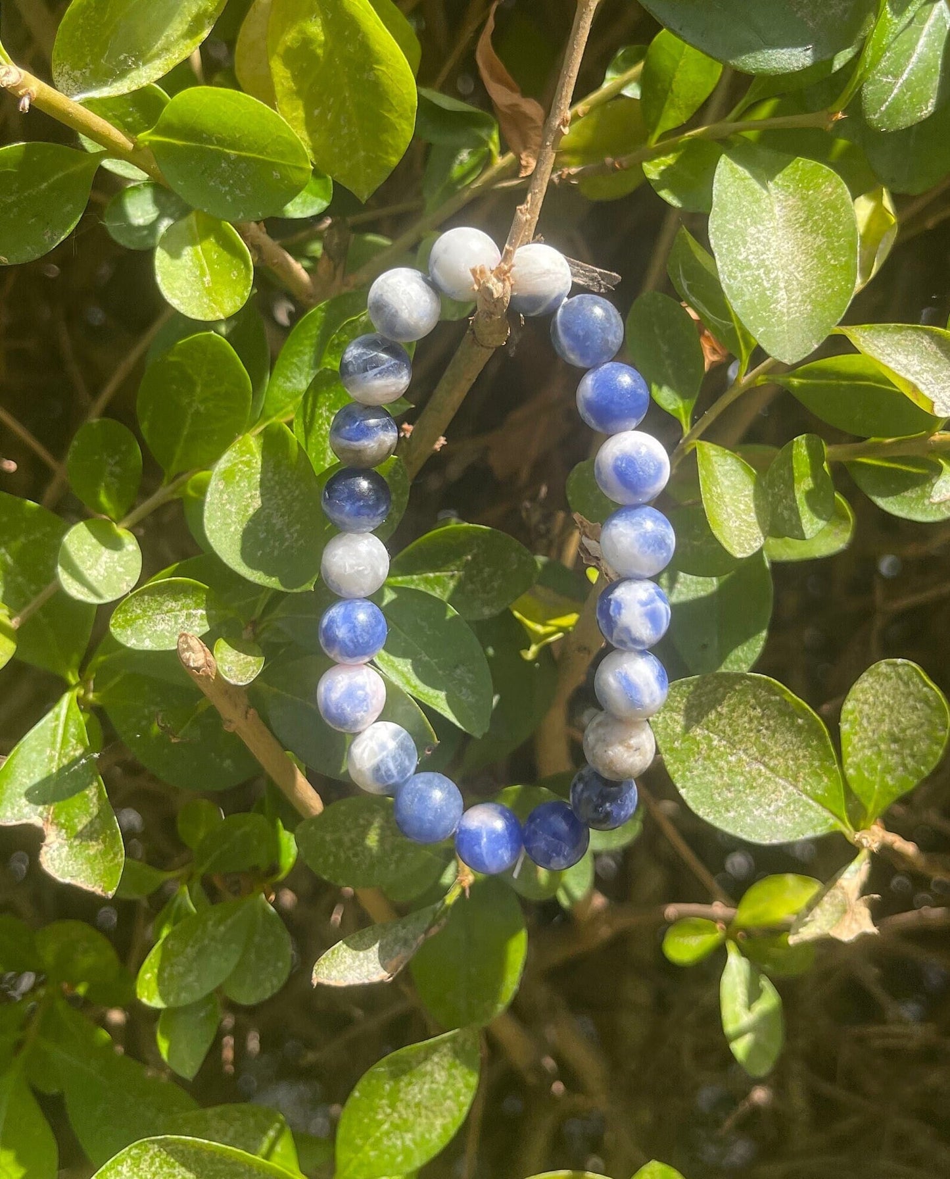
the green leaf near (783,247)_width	1.7 cm
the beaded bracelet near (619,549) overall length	7.9 cm
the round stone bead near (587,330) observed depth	19.0 cm
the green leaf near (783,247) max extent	2.5 cm
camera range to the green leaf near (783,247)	18.1 cm
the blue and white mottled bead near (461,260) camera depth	18.4 cm
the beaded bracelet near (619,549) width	4.4 cm
